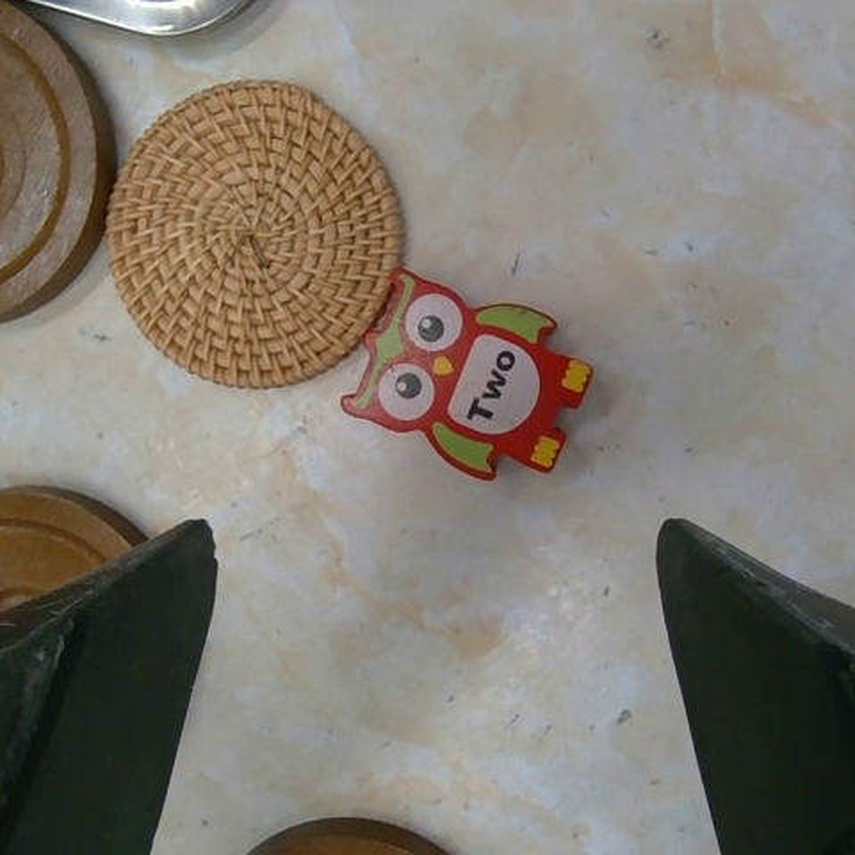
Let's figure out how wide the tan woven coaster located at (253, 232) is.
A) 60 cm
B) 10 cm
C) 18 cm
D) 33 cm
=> B
